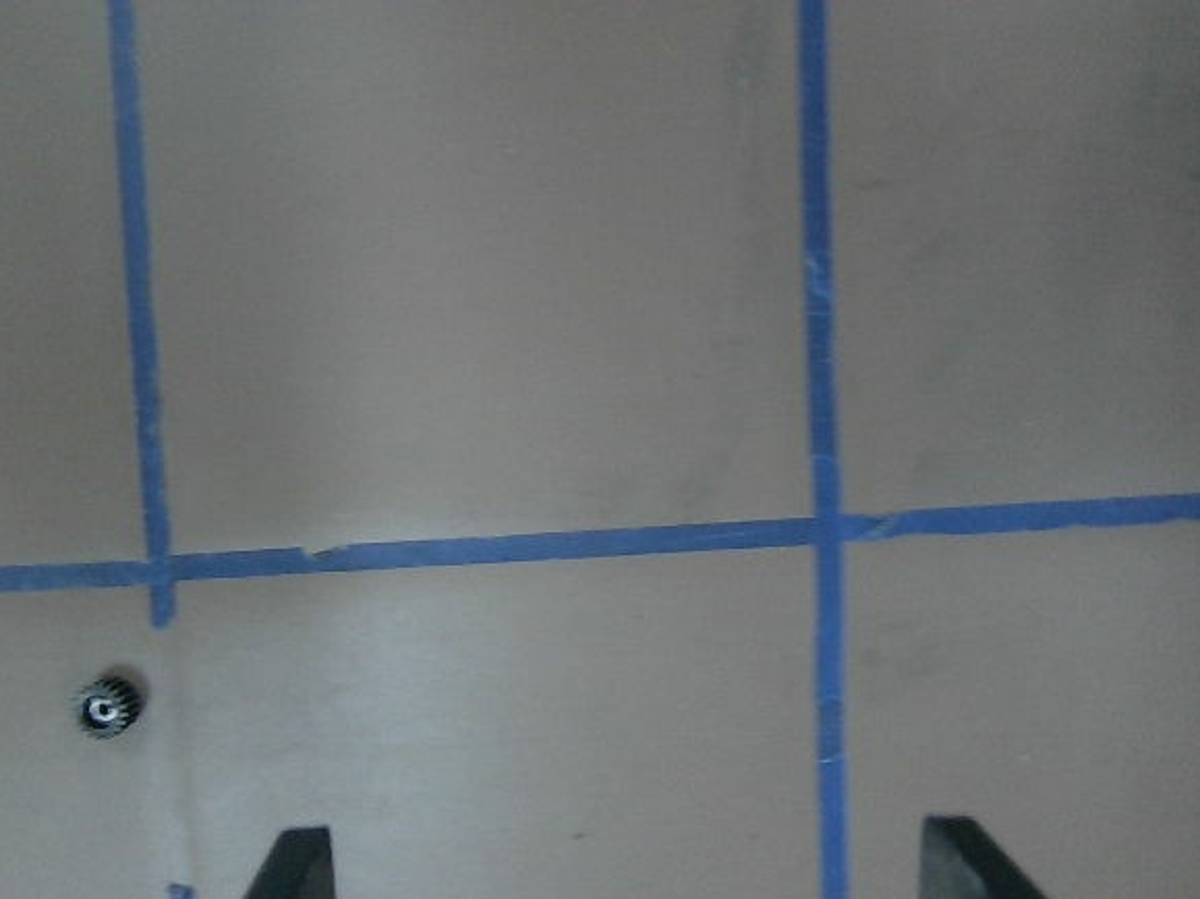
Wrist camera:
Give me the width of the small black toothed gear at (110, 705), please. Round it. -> Around 3cm across.
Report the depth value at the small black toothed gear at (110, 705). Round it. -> Maybe 36cm.
